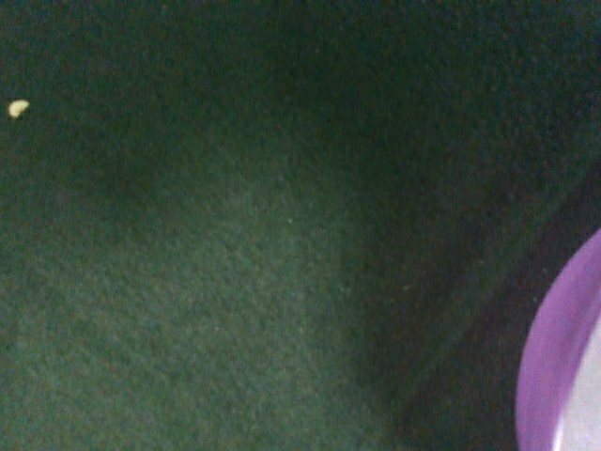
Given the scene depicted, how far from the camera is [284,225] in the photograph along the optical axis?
12.6cm

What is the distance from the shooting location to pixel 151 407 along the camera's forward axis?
126 mm

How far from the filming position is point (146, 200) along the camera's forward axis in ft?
0.415

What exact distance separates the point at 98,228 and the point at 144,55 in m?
0.039

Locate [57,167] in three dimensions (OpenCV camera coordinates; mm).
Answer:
(-54, -13, 127)

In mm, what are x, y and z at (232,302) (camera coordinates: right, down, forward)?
(-15, 17, 126)

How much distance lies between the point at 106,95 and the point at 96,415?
0.232ft

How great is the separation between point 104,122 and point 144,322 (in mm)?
45

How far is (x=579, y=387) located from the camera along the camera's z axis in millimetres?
123

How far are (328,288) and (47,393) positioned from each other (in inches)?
2.60

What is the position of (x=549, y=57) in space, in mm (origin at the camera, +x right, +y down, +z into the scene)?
(53, -36, 124)

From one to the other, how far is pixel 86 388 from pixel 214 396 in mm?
28

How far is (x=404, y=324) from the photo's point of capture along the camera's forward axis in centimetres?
12.5

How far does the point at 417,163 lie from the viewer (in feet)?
0.410

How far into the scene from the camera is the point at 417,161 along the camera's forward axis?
125 mm

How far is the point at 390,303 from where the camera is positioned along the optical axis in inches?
4.92

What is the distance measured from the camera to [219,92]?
126mm

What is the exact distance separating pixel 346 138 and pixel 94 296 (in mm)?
66
